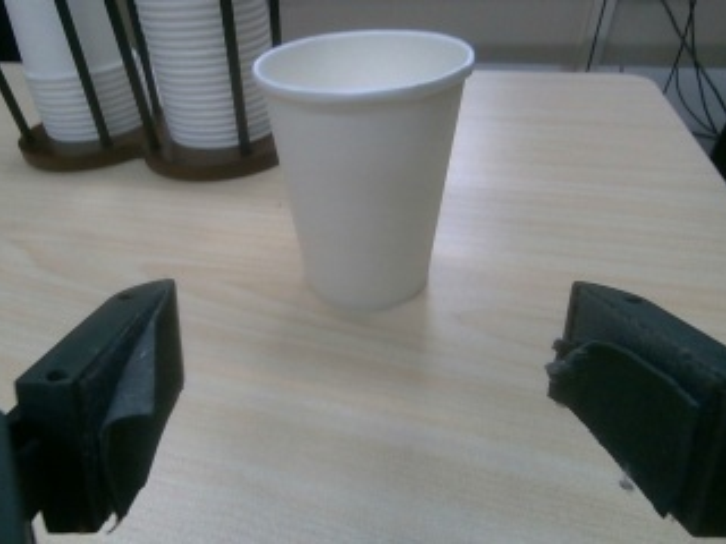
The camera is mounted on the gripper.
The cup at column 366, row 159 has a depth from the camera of 6.1 in.
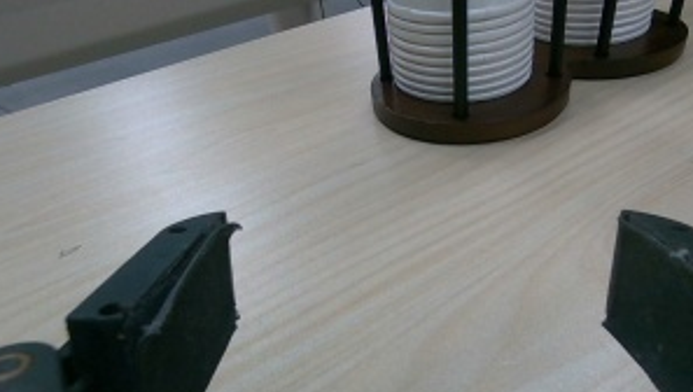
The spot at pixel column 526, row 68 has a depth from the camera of 9.7 in.
